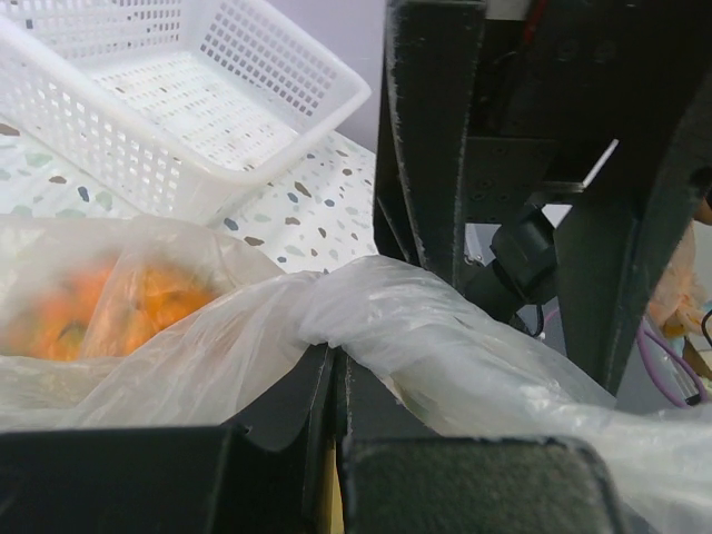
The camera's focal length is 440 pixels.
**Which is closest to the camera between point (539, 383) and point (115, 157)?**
Point (539, 383)

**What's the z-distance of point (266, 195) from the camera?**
About 46.1 cm

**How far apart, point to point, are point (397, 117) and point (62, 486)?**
About 9.8 cm

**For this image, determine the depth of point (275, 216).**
About 44.7 cm

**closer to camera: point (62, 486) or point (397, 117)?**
Point (62, 486)

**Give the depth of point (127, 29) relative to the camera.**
About 45.7 cm

